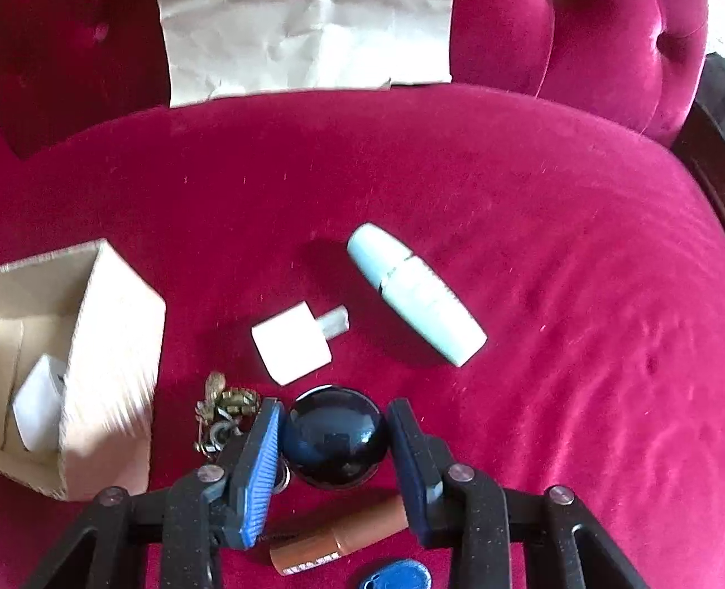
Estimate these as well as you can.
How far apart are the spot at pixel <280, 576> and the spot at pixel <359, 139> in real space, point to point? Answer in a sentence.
The segment joining the spot at pixel <280, 576> and the spot at pixel <359, 139> has a length of 29.5 centimeters.

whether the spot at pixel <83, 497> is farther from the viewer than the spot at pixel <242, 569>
No.

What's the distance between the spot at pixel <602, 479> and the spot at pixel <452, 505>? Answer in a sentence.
Taking depth into account, the spot at pixel <602, 479> and the spot at pixel <452, 505> are 15.6 centimeters apart.

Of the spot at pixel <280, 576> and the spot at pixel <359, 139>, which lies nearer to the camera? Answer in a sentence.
Of the spot at pixel <280, 576> and the spot at pixel <359, 139>, the camera is closer to the spot at pixel <280, 576>.

